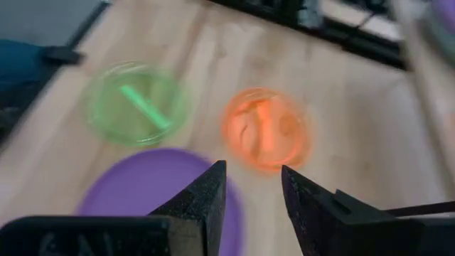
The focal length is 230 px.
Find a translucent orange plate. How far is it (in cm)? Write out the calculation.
Position in the image: (266, 126)
Edge pixels: (229, 103), (307, 157)
Apparent size = sqrt((307 - 229)^2 + (157 - 103)^2) = 95 px
Real size: about 15.6 cm
Distance = focal length * real size / apparent size = 230 * 15.6 / 95 = 37.8 cm
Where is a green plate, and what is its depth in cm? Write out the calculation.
Position in the image: (138, 104)
Edge pixels: (87, 103), (188, 103)
Apparent size = 188 - 87 = 101 px
Real size: about 14.6 cm
Distance = focal length * real size / apparent size = 230 * 14.6 / 101 = 33.2 cm
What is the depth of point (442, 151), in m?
0.27
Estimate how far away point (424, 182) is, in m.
0.41
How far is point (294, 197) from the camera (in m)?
0.09
